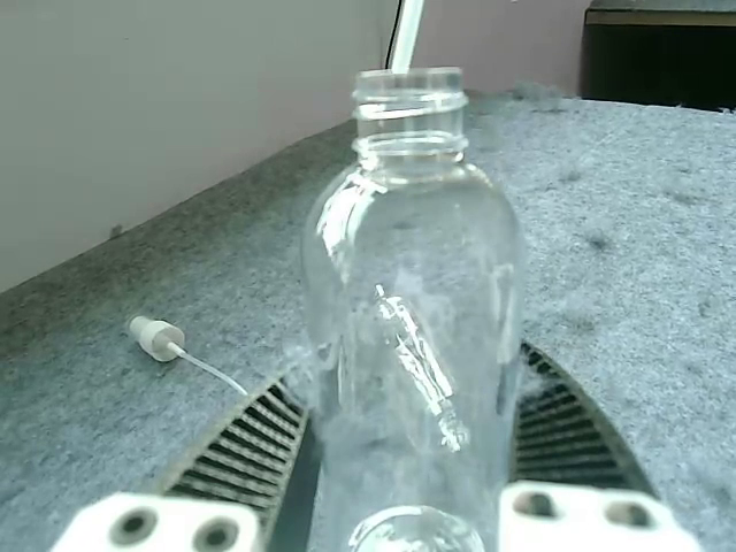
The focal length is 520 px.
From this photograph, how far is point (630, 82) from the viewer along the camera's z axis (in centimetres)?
115.8

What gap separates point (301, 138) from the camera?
0.614 meters

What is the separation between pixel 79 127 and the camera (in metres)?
0.433

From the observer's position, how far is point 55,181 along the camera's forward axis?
0.432 meters

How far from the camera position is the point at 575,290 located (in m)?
0.327

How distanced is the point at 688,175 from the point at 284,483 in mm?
451

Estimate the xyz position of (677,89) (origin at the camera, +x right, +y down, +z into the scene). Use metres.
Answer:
(0.665, -0.399, 1.113)

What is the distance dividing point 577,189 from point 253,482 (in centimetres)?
40.7

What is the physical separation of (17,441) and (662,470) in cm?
32.8

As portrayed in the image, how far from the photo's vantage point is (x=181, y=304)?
1.231ft

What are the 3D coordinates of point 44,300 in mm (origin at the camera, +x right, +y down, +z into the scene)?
(-250, 20, 404)

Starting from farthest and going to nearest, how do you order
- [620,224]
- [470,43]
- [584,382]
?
[470,43], [620,224], [584,382]

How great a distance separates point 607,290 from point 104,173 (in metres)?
0.416

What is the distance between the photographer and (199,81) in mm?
498

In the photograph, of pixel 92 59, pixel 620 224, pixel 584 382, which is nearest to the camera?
pixel 584 382

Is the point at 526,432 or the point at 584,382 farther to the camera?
the point at 584,382

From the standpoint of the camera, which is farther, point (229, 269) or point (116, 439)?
point (229, 269)

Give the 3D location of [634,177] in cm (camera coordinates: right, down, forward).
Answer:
(22.5, -8.2, 43.9)

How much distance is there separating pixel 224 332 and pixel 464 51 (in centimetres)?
64.6

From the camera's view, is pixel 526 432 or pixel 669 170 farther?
pixel 669 170

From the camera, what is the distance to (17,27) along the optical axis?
37.9cm

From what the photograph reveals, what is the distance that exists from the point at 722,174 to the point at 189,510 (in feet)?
1.588

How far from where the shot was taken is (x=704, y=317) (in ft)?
0.967
